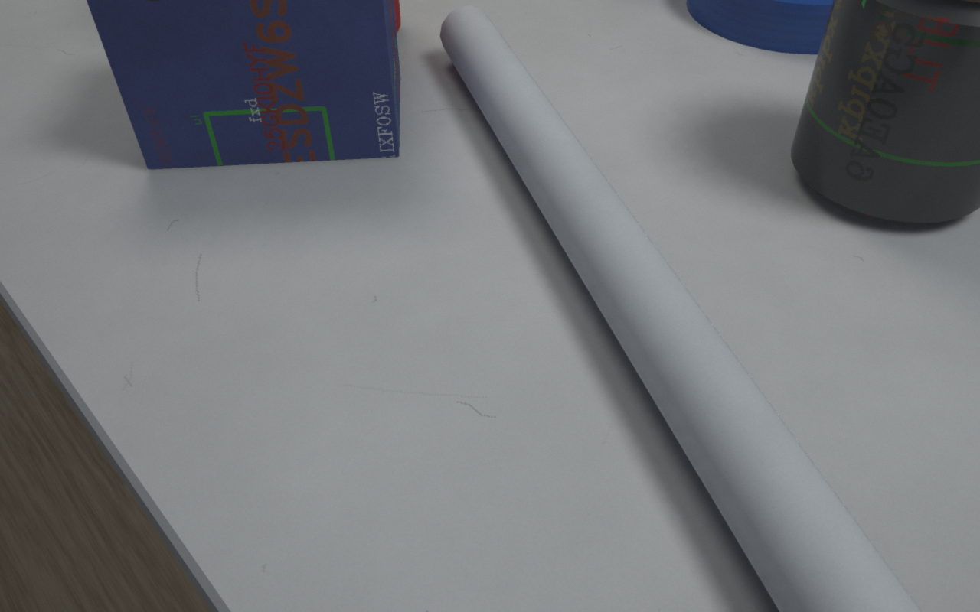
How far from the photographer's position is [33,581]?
107.1cm

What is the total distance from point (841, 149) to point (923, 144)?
0.026m

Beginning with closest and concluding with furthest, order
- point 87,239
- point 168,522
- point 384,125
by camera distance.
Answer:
point 168,522, point 87,239, point 384,125

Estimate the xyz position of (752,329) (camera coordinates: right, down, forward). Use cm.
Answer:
(8.2, 0.7, 25.1)

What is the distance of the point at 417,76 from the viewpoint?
37.3 centimetres

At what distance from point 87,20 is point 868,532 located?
0.429 m

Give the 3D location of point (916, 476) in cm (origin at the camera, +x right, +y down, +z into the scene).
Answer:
(11.2, 4.5, 21.1)

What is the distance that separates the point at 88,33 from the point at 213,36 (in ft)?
0.564

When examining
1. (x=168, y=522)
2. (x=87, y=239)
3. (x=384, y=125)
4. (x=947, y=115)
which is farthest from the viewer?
(x=384, y=125)

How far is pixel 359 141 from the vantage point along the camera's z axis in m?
0.317

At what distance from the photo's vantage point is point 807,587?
167 mm

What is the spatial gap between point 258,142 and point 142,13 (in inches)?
2.36

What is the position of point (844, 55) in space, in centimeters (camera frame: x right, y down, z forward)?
(11.6, -8.2, 26.3)

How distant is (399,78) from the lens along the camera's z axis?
0.358 metres

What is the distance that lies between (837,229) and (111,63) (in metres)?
0.266

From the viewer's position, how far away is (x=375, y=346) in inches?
9.75

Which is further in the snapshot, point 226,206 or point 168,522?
point 226,206

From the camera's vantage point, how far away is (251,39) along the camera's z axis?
11.23 inches

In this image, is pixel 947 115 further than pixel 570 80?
No

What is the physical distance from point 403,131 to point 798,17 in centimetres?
19.2

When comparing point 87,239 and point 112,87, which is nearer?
point 87,239

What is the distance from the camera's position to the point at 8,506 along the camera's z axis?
1.155 meters

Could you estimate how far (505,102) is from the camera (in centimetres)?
30.9
